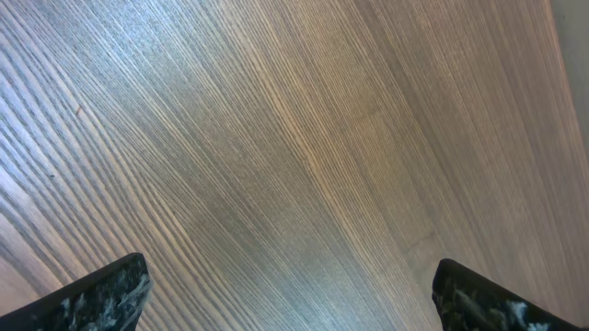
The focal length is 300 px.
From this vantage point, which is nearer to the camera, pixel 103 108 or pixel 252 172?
pixel 103 108

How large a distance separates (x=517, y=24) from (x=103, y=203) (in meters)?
0.487

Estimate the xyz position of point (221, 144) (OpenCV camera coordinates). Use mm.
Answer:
(-64, -19, 260)

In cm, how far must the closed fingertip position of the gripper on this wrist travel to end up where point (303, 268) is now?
21.8

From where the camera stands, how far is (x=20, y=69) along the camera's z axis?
0.208 metres

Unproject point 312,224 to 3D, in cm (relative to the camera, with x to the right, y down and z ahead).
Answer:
(1.7, 5.9, 30.0)

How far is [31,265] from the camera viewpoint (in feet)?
0.736

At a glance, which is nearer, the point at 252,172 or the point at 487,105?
the point at 252,172

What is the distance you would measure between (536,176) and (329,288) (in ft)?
1.080

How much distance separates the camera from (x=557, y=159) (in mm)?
417

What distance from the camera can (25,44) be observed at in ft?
0.679

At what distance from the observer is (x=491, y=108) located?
0.363m

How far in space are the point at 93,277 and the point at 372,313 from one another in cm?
33.1

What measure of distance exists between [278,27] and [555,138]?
1.355 feet

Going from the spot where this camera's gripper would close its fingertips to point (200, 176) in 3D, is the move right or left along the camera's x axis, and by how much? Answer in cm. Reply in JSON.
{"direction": "left", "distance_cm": 8.1}

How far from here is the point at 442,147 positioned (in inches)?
13.55

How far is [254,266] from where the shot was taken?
28.4cm

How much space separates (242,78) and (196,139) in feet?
0.216

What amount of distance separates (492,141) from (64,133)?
0.446 m

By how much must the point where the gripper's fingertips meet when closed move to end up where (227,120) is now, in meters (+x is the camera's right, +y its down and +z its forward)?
(-0.057, -0.073, 0.164)

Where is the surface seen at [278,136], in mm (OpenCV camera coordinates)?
(-15, -28, 277)

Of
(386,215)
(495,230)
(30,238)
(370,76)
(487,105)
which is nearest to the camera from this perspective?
(30,238)

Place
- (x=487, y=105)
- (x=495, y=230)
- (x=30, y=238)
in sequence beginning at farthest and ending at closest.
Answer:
(x=495, y=230) → (x=487, y=105) → (x=30, y=238)

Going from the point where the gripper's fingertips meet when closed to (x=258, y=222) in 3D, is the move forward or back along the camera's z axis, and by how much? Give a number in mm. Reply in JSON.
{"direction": "forward", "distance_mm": 185}

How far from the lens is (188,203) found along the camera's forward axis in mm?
257

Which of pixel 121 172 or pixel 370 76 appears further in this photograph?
pixel 370 76

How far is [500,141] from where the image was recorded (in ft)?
1.231
